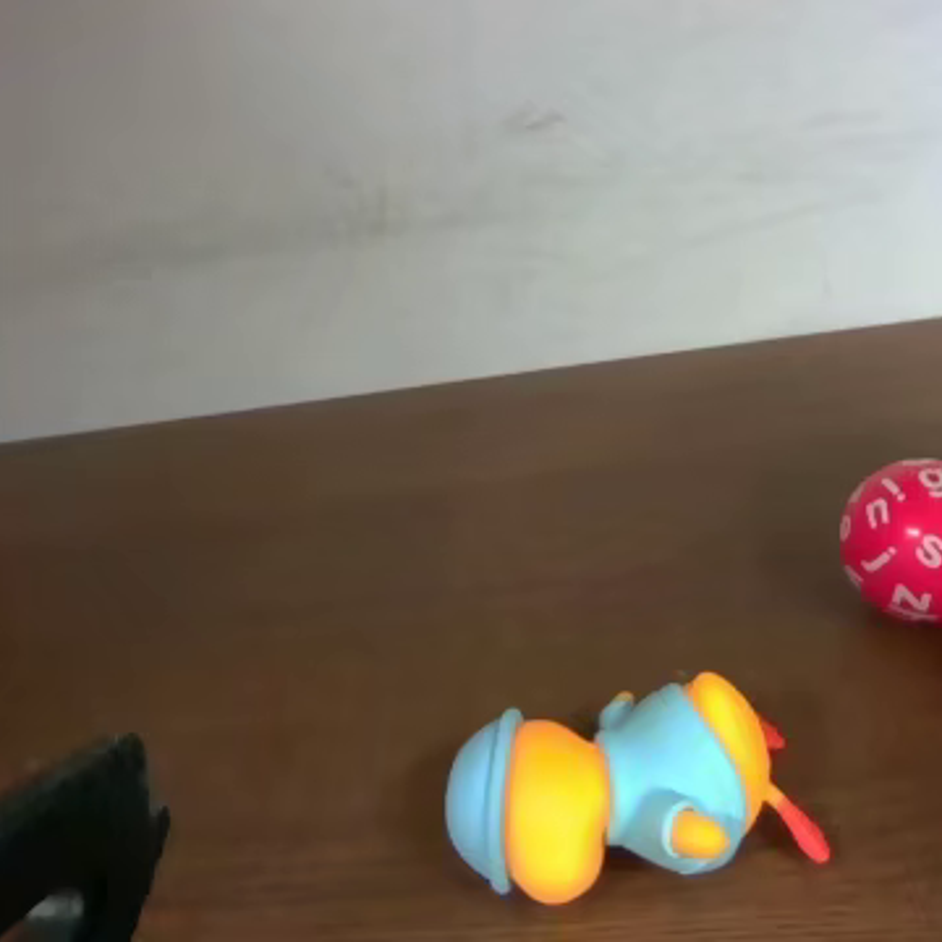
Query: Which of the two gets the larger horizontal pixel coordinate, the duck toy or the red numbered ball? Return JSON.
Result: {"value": "the red numbered ball"}
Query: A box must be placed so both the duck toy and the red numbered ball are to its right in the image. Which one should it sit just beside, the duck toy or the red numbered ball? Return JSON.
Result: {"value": "the duck toy"}
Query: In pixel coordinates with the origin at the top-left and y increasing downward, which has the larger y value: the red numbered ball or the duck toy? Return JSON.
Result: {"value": "the duck toy"}
